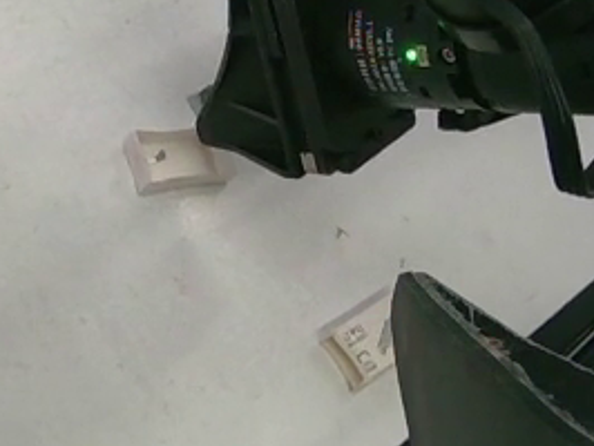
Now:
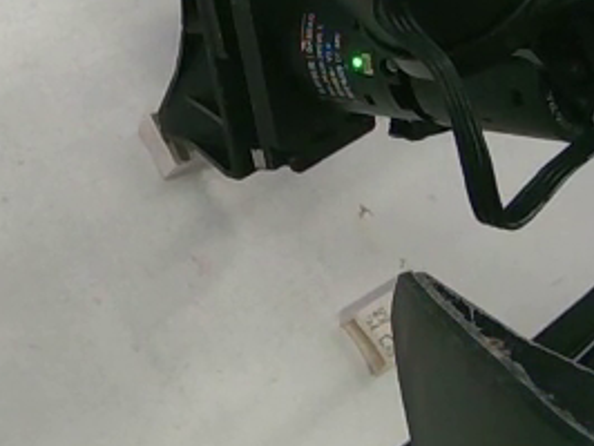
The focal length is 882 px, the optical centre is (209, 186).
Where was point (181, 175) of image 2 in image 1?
[164, 199]
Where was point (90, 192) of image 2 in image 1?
[75, 216]
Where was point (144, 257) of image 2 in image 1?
[127, 278]
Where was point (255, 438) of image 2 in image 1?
out of view
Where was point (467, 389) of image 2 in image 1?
on the gripper
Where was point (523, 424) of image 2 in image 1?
on the gripper
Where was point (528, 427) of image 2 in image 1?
on the gripper
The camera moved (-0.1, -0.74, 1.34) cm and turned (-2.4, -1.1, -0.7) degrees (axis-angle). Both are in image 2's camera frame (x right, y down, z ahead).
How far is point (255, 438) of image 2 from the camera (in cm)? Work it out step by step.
Match in image 1: out of view, so can't triangulate
Depth ≈ 39.7 cm
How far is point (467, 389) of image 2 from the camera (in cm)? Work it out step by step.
Match in image 1: it moves with the camera, so can't triangulate
Depth ≈ 10.4 cm
